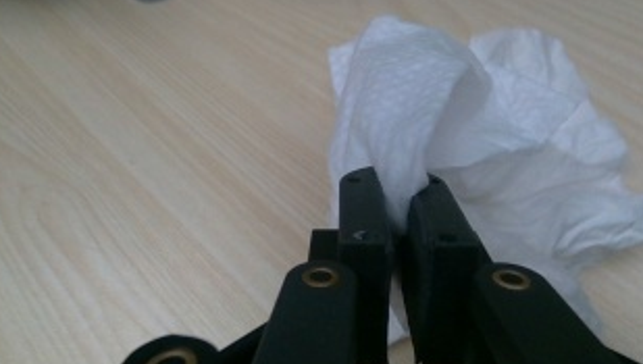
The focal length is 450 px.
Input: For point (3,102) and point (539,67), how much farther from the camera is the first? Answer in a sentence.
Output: Taking point (539,67) as the reference, point (3,102) is farther away by 1.8 in.
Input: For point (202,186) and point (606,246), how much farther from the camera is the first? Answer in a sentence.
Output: Taking point (606,246) as the reference, point (202,186) is farther away by 2.0 in.
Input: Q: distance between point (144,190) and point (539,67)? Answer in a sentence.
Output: As the crow flies, point (144,190) to point (539,67) is 6.7 in.
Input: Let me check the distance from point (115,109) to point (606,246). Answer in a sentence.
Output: From point (115,109) to point (606,246) it is 8.2 in.
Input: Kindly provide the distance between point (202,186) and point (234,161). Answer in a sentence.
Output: The vector from point (202,186) to point (234,161) has a length of 0.6 in.
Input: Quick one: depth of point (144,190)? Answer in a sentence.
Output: The camera is separated from point (144,190) by 7.5 in.
